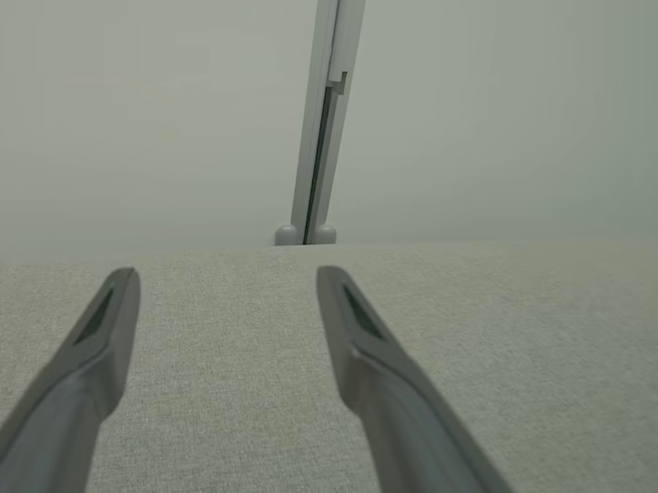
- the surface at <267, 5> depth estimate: 62.9cm
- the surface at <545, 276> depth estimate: 48.2cm
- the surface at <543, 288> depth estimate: 45.2cm
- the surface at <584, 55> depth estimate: 83.3cm
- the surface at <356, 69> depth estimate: 71.7cm
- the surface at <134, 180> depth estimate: 68.0cm
